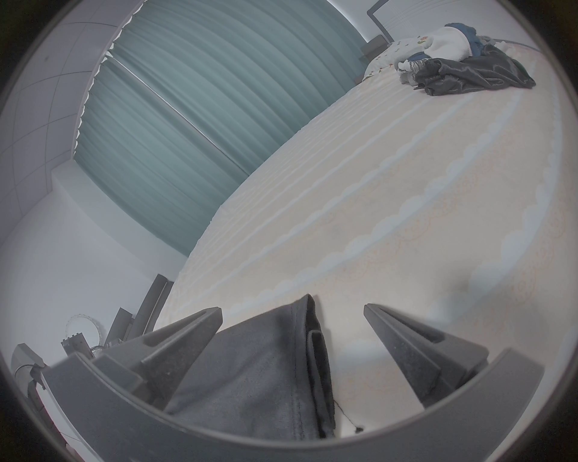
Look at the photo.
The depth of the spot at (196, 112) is 1069 millimetres.
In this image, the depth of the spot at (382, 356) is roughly 64 millimetres.
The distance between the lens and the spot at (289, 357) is 84 millimetres.
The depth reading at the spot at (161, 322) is 462 millimetres.
